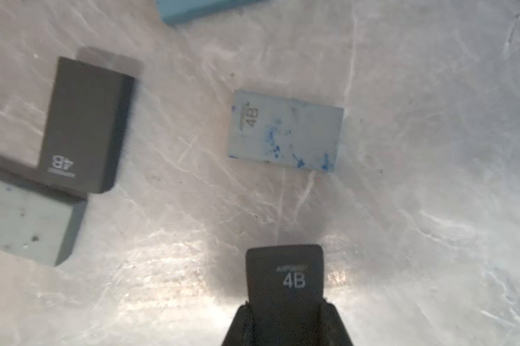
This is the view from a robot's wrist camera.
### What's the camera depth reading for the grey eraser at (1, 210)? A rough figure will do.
I'd estimate 4 inches.

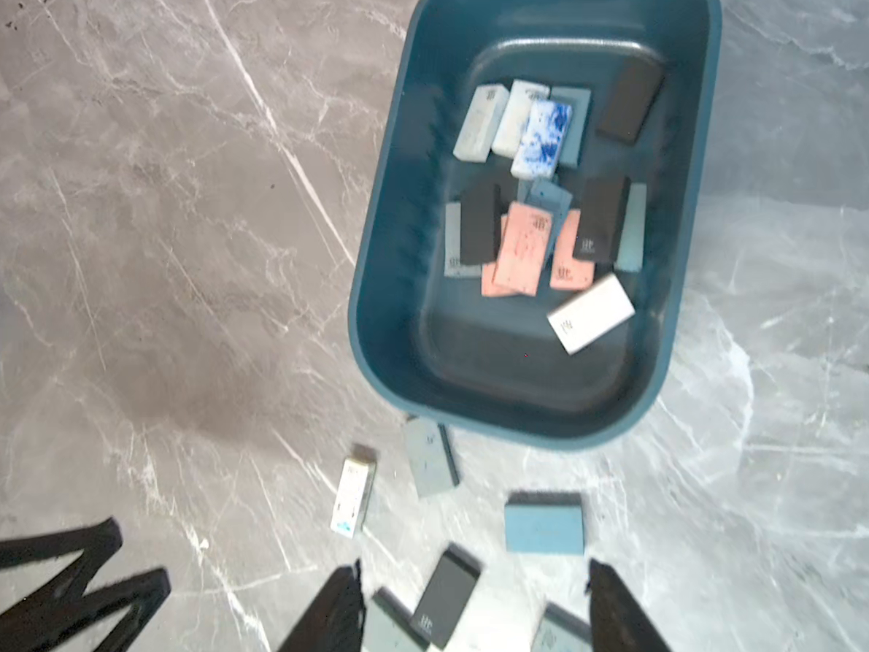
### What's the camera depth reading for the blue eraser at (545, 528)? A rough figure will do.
I'd estimate 11 inches.

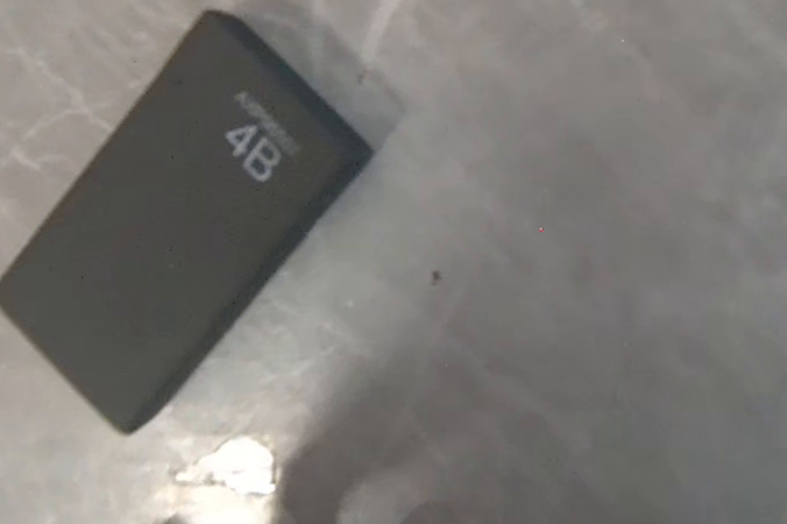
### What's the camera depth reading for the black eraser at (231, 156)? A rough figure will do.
I'd estimate 4 inches.

